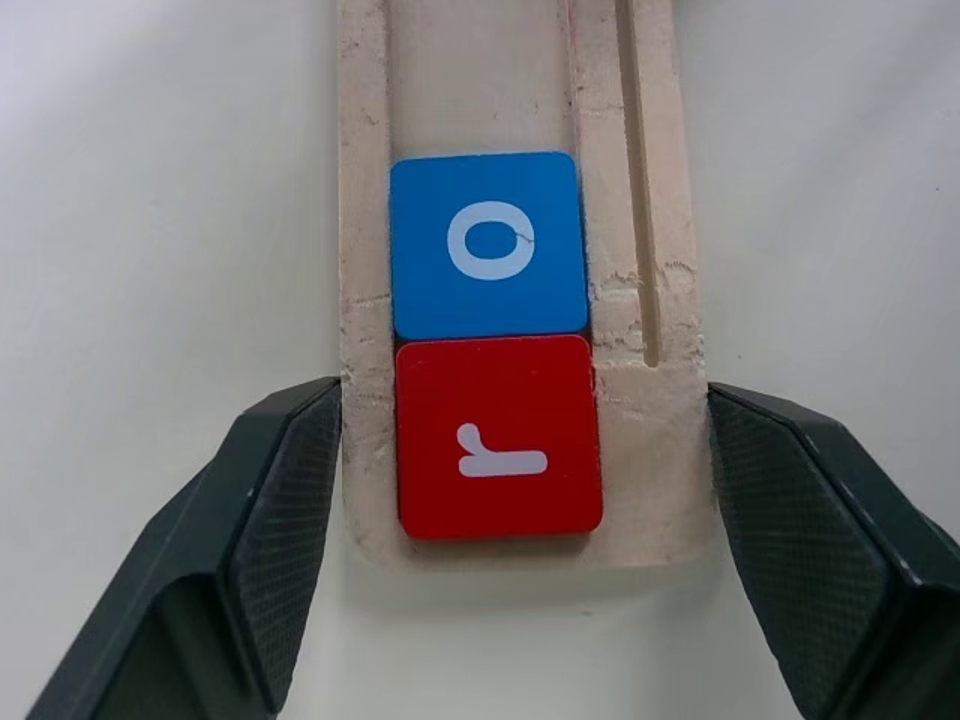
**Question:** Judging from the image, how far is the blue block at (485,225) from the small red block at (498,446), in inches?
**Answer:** About 1.5 inches, straight-line.

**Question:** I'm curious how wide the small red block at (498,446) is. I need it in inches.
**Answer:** Roughly 1.3 inches.

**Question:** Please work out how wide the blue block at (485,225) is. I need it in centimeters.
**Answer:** Close to 3.3 centimeters.

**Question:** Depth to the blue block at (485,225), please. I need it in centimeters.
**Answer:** Maybe 10.1 centimeters.

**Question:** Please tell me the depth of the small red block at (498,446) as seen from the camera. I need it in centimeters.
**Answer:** Its depth is about 9.6 centimeters.

